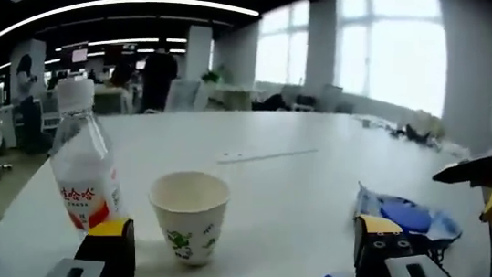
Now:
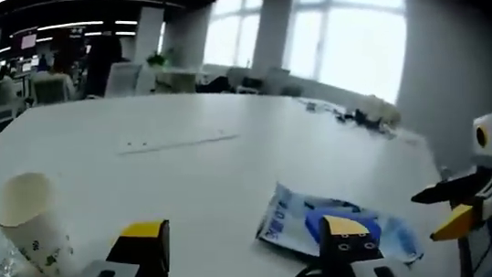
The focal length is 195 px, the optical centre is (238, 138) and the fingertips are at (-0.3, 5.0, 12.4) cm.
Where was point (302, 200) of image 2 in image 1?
[375, 197]
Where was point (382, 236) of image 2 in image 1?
[431, 223]
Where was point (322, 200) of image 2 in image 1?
[389, 197]
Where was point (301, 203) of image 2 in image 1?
[375, 198]
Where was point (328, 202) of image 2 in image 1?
[393, 199]
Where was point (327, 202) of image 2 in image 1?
[392, 199]
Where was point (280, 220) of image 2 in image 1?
[366, 208]
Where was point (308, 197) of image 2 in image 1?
[380, 194]
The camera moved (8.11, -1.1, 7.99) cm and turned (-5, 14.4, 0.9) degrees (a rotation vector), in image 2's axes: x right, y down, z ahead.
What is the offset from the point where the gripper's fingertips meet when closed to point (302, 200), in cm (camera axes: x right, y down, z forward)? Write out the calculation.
Match in image 1: (375, 197)
Lens distortion: too large to triangulate
Estimated depth ≈ 24.9 cm
Right of the camera ≈ 8.8 cm
Down from the camera ≈ 8.5 cm
From the fingertips = (right, down, depth) − fingertips = (8.8, 8.5, 24.9) − (-0.3, 5.0, 12.4) = (9.1, 3.5, 12.5) cm
Between the fingers? no
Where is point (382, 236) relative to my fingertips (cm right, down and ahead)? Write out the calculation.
Match in image 1: (431, 223)
Lens distortion: too large to triangulate
Estimated depth ≈ 18.1 cm
Right of the camera ≈ 19.3 cm
Down from the camera ≈ 13.0 cm
From the fingertips = (right, down, depth) − fingertips = (19.3, 13.0, 18.1) − (-0.3, 5.0, 12.4) = (19.6, 8.0, 5.7) cm
Between the fingers? no
